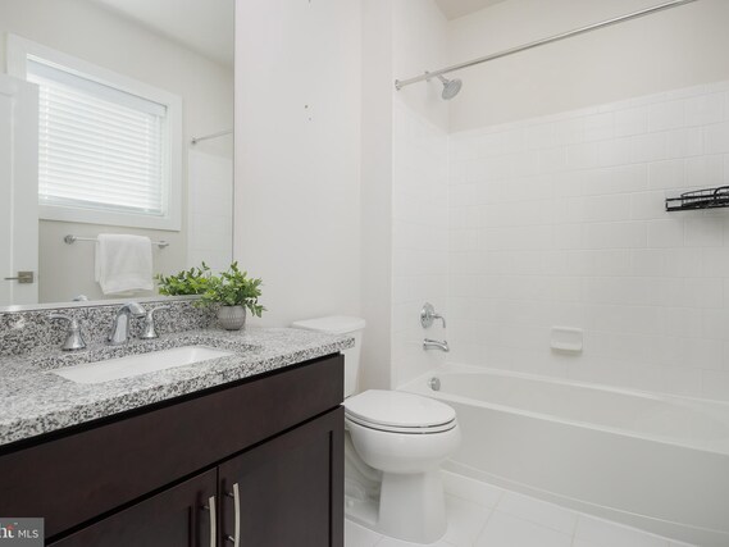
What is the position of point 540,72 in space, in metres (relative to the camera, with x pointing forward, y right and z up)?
(2.46, 1.07, 1.23)

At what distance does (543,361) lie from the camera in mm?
2428

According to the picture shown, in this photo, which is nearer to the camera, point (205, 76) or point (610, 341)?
point (205, 76)

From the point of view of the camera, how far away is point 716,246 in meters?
2.00

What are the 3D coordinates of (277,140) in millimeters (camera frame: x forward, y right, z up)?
(1750, -378, 578)

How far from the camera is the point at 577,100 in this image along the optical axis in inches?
92.3

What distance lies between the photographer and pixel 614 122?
88.3 inches

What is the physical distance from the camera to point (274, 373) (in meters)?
1.02

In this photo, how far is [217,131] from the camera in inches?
58.9

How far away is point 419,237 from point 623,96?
135cm

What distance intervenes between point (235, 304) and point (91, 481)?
0.75m

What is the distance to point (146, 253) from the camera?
1308 millimetres

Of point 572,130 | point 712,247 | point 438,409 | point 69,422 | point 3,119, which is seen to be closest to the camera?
point 69,422

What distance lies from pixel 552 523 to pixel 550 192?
1733 mm

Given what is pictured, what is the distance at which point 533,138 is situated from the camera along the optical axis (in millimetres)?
2477

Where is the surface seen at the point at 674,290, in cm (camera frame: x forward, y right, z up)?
(209, 161, -9)

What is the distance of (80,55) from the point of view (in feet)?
3.71

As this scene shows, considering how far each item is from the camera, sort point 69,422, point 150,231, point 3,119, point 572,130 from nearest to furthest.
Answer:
point 69,422 → point 3,119 → point 150,231 → point 572,130

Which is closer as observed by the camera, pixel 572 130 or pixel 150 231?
pixel 150 231

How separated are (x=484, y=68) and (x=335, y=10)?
3.59ft

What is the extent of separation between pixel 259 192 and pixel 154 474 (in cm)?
117

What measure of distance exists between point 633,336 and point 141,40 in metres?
2.59

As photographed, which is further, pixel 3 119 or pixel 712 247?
pixel 712 247
